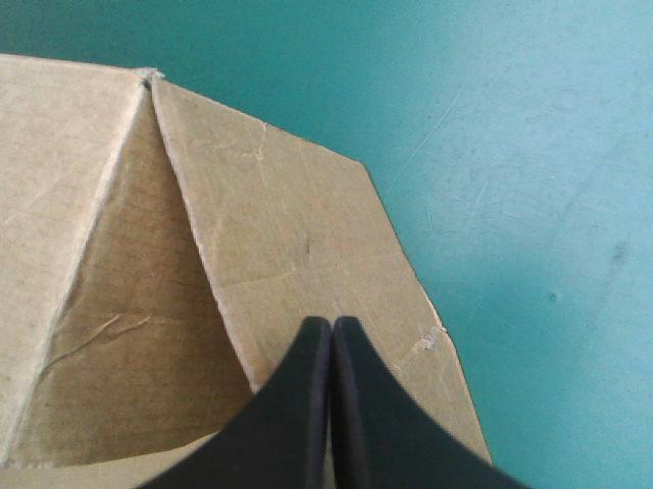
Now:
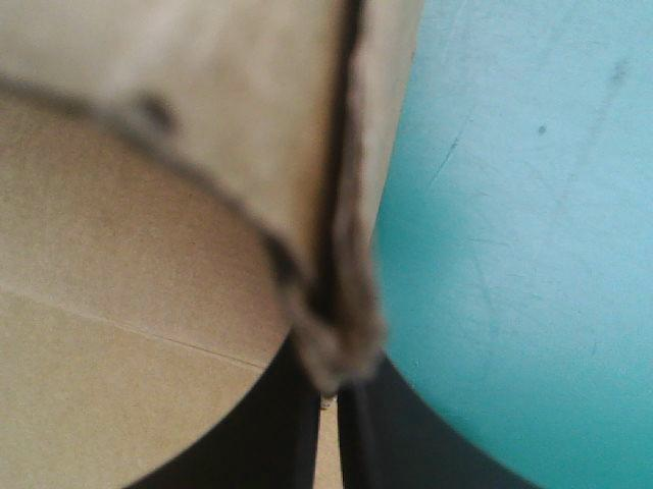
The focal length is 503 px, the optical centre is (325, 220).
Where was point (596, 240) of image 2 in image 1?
[609, 400]
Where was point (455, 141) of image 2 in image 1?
[478, 299]
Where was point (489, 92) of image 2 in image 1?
[506, 261]
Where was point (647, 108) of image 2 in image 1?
[648, 284]
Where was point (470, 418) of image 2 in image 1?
out of view
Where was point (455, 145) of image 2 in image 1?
[478, 303]
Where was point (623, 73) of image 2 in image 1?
[624, 254]
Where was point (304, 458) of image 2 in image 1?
on the gripper
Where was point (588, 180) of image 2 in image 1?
[598, 344]
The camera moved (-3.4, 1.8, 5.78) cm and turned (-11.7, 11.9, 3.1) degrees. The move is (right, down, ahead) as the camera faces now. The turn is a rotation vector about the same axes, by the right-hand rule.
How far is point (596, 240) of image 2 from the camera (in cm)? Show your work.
Same point in image 1: (609, 400)
Lens distortion: small
Without the rotation = (609, 400) rotated by (11.7, -11.9, -3.1) degrees = (480, 269)
Parallax in x = 480 - 596 = -116 px
Pixels from centre = 480 - 325 = 155 px
Depth = (focal length * move right - pixels from centre * move ahead) / parallax = (503 * (-3.4) - 155 * 5.78) / (-116) = (-1710.2 - 895.9) / (-116) = -2606.1 / (-116) = 22.5 cm
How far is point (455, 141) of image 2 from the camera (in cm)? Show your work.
Same point in image 1: (478, 299)
Lens distortion: small
Without the rotation = (478, 299) rotated by (11.7, -11.9, -3.1) degrees = (369, 189)
Parallax in x = 369 - 455 = -86 px
Pixels from centre = 369 - 325 = 44 px
Depth = (focal length * move right - pixels from centre * move ahead) / parallax = (503 * (-3.4) - 44 * 5.78) / (-86) = (-1710.2 - 254.32) / (-86) = -1964.52 / (-86) = 22.8 cm
